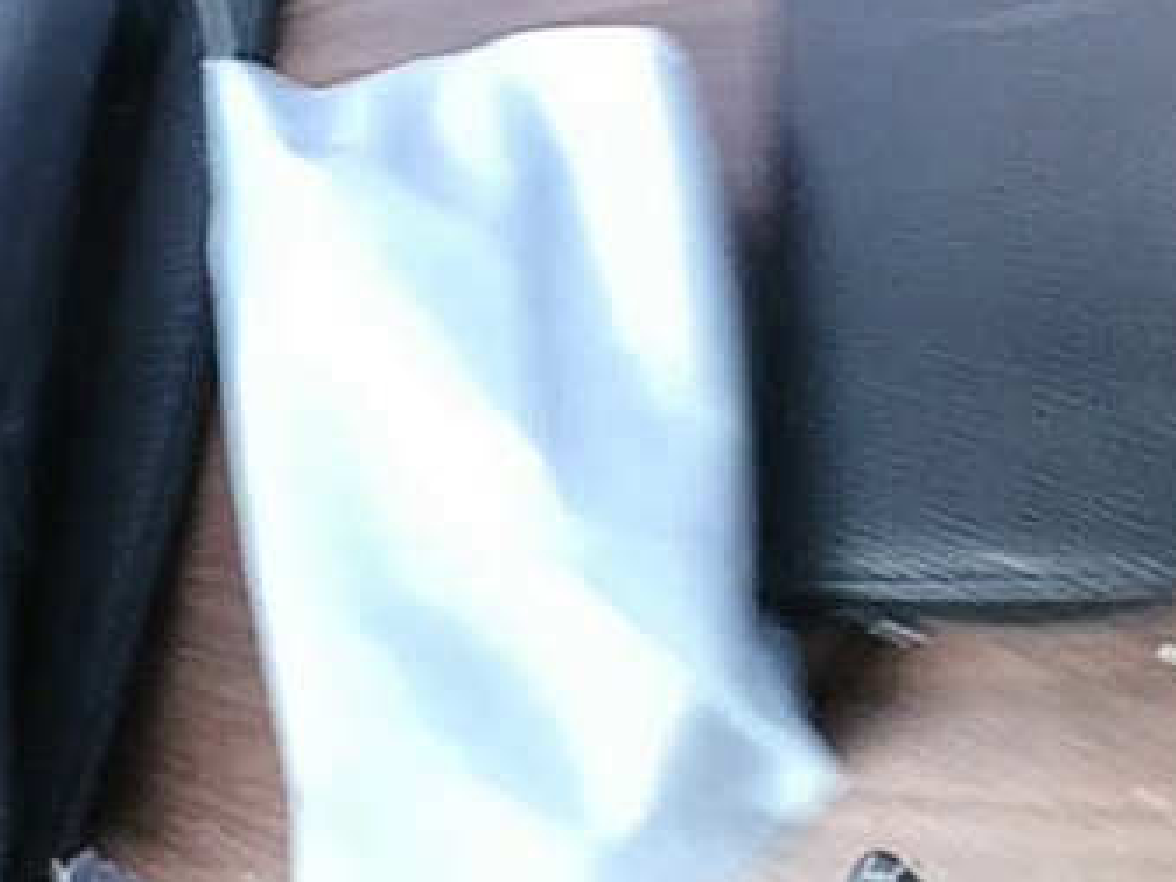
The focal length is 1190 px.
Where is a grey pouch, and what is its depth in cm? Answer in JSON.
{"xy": [481, 474], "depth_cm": 19.3}
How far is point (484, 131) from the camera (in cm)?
23.2
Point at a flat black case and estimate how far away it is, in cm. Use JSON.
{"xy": [1030, 127], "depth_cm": 19.2}
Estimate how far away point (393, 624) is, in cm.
19.2
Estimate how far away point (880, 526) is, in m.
0.189
